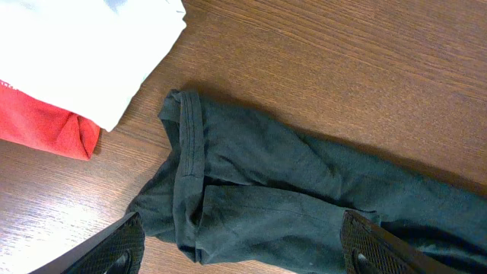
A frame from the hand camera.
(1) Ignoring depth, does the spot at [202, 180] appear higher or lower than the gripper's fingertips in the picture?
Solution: The spot at [202, 180] is higher in the picture.
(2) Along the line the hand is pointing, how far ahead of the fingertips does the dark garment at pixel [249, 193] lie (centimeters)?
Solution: Roughly 14.2cm ahead of the tips.
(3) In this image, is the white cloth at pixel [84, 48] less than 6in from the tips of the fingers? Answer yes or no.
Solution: no
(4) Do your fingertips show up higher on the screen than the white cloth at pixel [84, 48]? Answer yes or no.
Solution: No.
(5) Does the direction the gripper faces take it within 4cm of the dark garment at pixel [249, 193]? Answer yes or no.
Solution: no
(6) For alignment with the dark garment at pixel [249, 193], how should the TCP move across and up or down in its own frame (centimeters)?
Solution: Go 0.6cm right and 10.0cm down.
